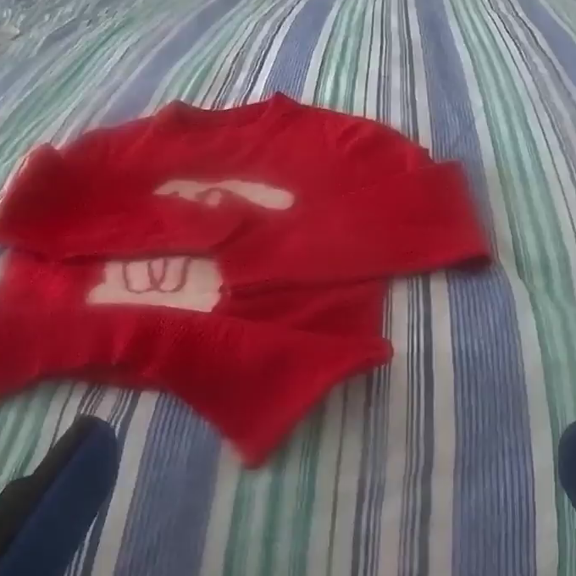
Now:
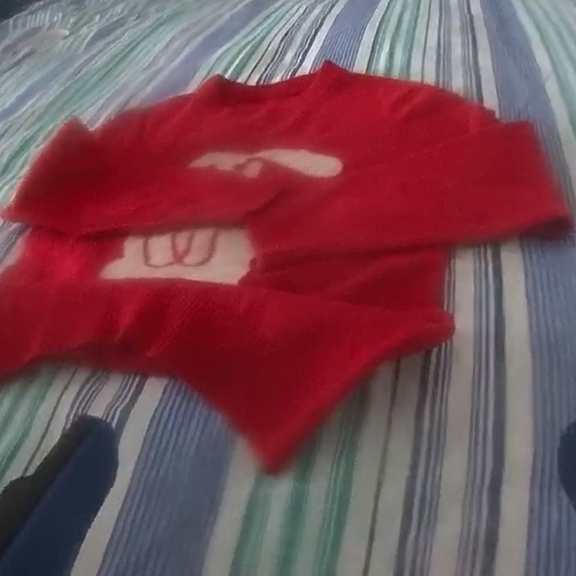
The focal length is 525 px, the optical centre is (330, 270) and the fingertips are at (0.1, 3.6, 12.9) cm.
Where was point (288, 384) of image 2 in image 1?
[261, 398]
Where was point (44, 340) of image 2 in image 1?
[44, 361]
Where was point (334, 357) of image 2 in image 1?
[298, 378]
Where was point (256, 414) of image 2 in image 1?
[237, 423]
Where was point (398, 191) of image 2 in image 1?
[345, 228]
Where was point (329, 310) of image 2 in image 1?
[292, 338]
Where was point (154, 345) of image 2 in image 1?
[148, 366]
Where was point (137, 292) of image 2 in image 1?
[127, 319]
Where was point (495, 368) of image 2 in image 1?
[425, 382]
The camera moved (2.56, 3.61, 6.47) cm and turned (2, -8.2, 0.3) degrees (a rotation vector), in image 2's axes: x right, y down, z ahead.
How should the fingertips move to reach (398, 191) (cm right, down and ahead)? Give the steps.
Match in image 1: (345, 228)
Lens distortion: small
Corrected for the turn = (345, 228) rotated by (-2, 8.2, -0.3) degrees = (421, 246)
Parallax in y = 246 − 191 = 55 px
Pixels from centre = 246 − 270 = -24 px
Depth = (focal length × move down − pixels from centre × move ahead) / parallax = (525 × 3.61 − (-24) × 6.47) / 55 = (1895.25 − (-155.28)) / 55 = 2050.53 / 55 = 37.3 cm
Right of the camera = (x − centre x) × depth / focal length = (398 − 330) × 37.3 / 525 = 4.8 cm
Down from the camera = (y − centre y) × depth / focal length = (191 − 270) × 37.3 / 525 = -5.6 cm
From the fingertips = (right, down, depth) − fingertips = (4.8, -5.6, 37.3) − (0.1, 3.6, 12.9) = (4.7, -9.2, 24.4) cm
Between the fingers? no
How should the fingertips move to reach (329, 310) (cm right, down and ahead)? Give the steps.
Match in image 1: (292, 338)
Lens distortion: small
Corrected for the turn = (292, 338) rotated by (-2, 8.2, -0.3) degrees = (368, 357)
Parallax in y = 357 − 310 = 47 px
Pixels from centre = 357 − 270 = 87 px
Depth = (focal length × move down − pixels from centre × move ahead) / parallax = (525 × 3.61 − 87 × 6.47) / 47 = (1895.25 − 562.89) / 47 = 1332.36 / 47 = 28.3 cm
Right of the camera = (x − centre x) × depth / focal length = (329 − 330) × 28.3 / 525 = -0.1 cm
Down from the camera = (y − centre y) × depth / focal length = (310 − 270) × 28.3 / 525 = 2.2 cm
From the fingertips = (right, down, depth) − fingertips = (-0.1, 2.2, 28.3) − (0.1, 3.6, 12.9) = (-0.2, -1.4, 15.4) cm
Between the fingers? no
